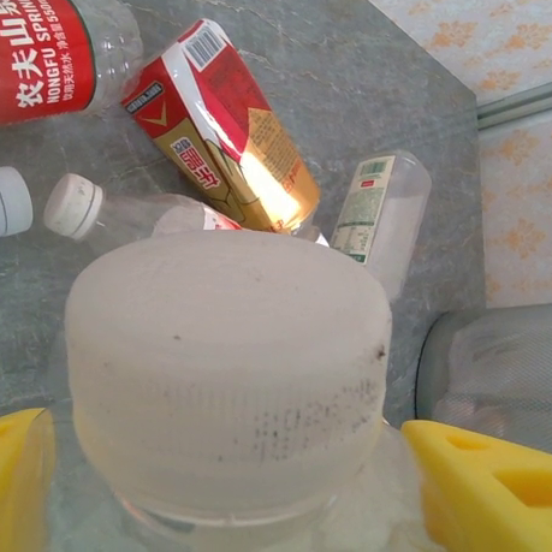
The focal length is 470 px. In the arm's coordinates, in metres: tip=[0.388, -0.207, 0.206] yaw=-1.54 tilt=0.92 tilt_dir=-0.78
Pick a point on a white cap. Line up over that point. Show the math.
White cap: at (73, 203)
Going straight down, the gripper lands at: (233, 439)
Error right in the image ≈ 0.031 m, after correcting for the viewing angle (in raw pixels, the point is left of the landing spot)
Error up in the image ≈ 0.084 m
Image right, in the arm's axes = (cos(yaw), sin(yaw)) = (cos(-1.54), sin(-1.54)) = (0.031, -1.000)
Image up, in the arm's axes = (-sin(yaw), cos(yaw)) = (1.000, 0.031)
Move = error right * image right + error up * image up = 0.031 * (0.031, -1.000) + 0.084 * (1.000, 0.031) = (0.085, -0.028) m
New position = tip + move = (0.388, -0.207) + (0.085, -0.028) = (0.473, -0.235) m
Distance to move = sqrt(0.085^2 + (-0.028)^2) = 0.089 m
Lined up before the move (within 0.02 m)? 0.089 >= 0.02, so no
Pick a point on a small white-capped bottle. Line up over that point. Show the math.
Small white-capped bottle: at (381, 214)
Going straight down, the gripper lands at: (233, 439)
Error right in the image ≈ 0.287 m
Error up in the image ≈ 0.113 m
Image right, in the arm's axes = (cos(yaw), sin(yaw)) = (cos(-1.54), sin(-1.54)) = (0.031, -1.000)
Image up, in the arm's axes = (-sin(yaw), cos(yaw)) = (1.000, 0.031)
Move = error right * image right + error up * image up = 0.287 * (0.031, -1.000) + 0.113 * (1.000, 0.031) = (0.122, -0.283) m
New position = tip + move = (0.388, -0.207) + (0.122, -0.283) = (0.510, -0.490) m
Distance to move = sqrt(0.122^2 + (-0.283)^2) = 0.308 m
Lined up before the move (within 0.02 m)? 0.308 >= 0.02, so no
